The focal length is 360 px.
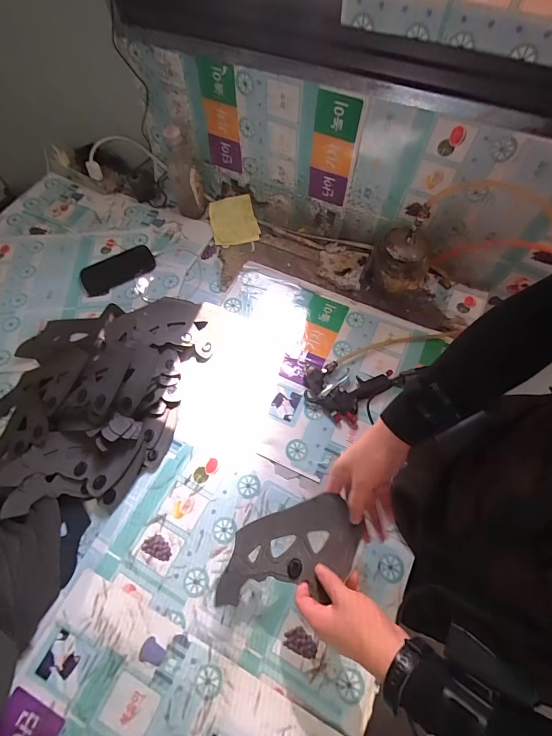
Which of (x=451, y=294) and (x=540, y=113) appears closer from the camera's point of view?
(x=540, y=113)

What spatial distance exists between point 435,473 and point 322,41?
0.724 metres

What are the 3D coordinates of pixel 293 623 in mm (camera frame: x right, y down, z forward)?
(26, 383, 533)

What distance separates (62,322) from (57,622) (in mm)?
567

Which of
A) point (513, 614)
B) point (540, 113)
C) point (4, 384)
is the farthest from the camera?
point (4, 384)

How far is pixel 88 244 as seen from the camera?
895 mm

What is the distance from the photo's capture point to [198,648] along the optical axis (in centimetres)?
52.2

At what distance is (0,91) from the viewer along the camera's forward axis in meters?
1.100

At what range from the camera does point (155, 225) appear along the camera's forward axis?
93.7 centimetres

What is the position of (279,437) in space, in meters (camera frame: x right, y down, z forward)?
(0.006, 0.129, 0.662)

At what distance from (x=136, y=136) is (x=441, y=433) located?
42.53 inches

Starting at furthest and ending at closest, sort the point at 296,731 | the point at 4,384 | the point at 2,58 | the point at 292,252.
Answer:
the point at 2,58 → the point at 292,252 → the point at 4,384 → the point at 296,731

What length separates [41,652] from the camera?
0.522 metres

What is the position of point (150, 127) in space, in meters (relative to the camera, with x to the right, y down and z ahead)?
(-0.317, -0.607, 0.896)

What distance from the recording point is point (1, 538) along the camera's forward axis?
556mm

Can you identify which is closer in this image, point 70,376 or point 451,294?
point 70,376

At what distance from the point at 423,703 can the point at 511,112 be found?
2.585 ft

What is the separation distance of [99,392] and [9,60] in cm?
106.8

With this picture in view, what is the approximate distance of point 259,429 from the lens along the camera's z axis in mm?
669

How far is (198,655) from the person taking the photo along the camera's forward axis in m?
0.518

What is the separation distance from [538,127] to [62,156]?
3.696 feet

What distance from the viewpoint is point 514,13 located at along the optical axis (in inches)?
19.19

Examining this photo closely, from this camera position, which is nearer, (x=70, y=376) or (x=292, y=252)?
(x=70, y=376)
